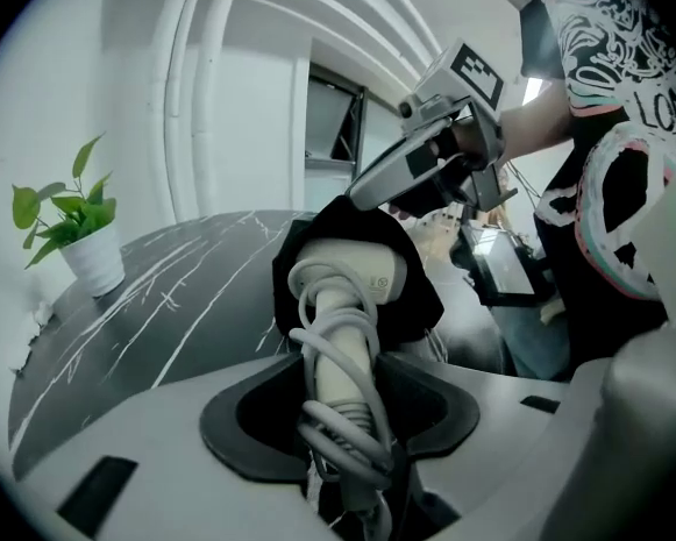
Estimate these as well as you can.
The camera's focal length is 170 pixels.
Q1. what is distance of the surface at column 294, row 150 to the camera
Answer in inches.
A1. ~37.6 in.

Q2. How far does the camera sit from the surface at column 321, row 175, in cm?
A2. ~154.7 cm.

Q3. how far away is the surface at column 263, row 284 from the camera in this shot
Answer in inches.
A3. ~9.0 in.

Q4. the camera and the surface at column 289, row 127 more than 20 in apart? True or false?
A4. True.

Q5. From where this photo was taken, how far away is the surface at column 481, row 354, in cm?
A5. ~15.1 cm.

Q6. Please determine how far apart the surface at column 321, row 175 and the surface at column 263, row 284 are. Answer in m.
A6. ~1.614 m.

